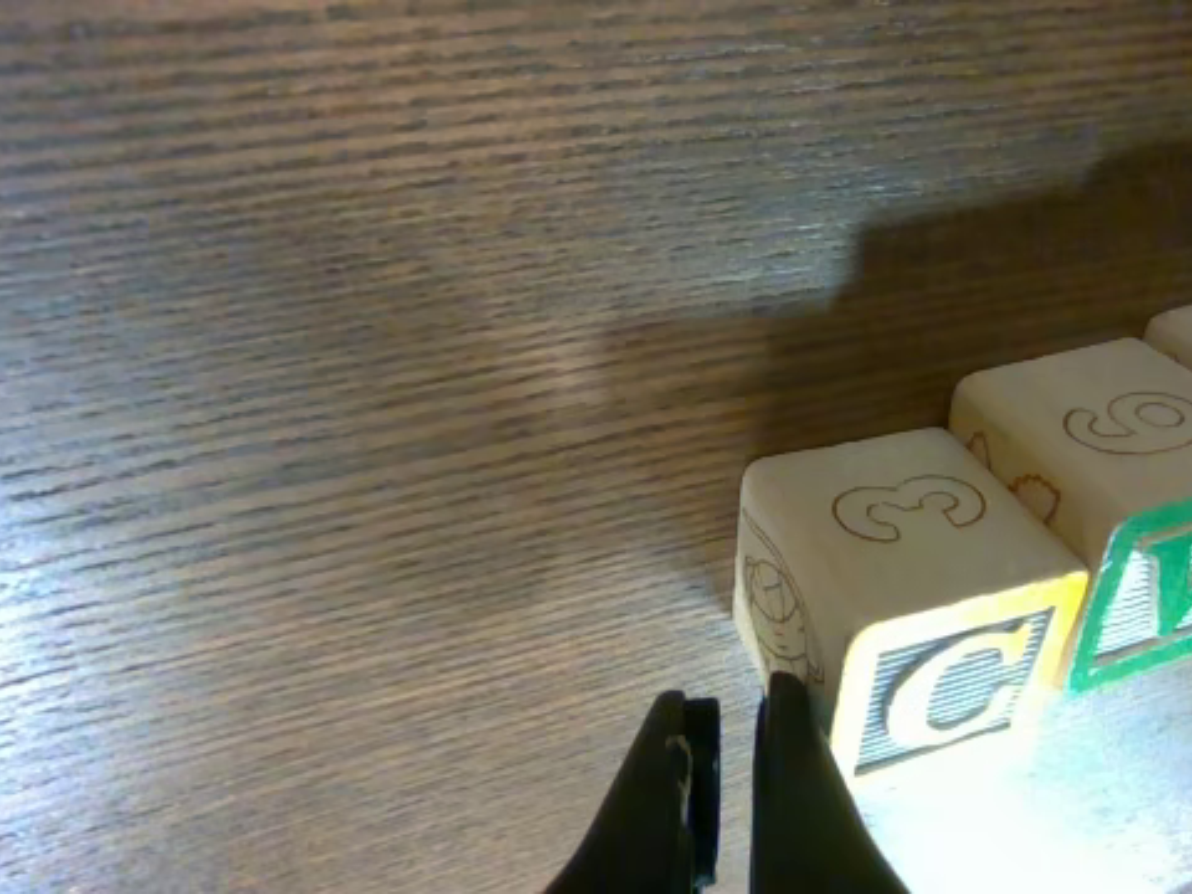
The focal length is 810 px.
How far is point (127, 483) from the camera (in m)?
0.079
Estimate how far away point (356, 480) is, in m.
0.087
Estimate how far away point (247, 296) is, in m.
0.073
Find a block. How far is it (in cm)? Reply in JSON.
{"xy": [912, 587], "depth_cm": 8.3}
